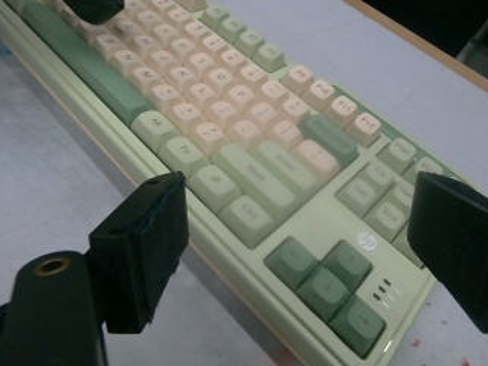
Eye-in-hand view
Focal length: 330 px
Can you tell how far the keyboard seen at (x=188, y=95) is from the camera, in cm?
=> Approximately 19.6 centimeters
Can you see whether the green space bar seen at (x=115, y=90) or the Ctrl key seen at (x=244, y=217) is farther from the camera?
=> The green space bar
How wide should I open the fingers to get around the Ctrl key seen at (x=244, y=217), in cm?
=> Approximately 2.1 centimeters
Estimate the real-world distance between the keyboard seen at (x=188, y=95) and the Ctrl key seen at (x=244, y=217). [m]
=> Approximately 0.089 meters
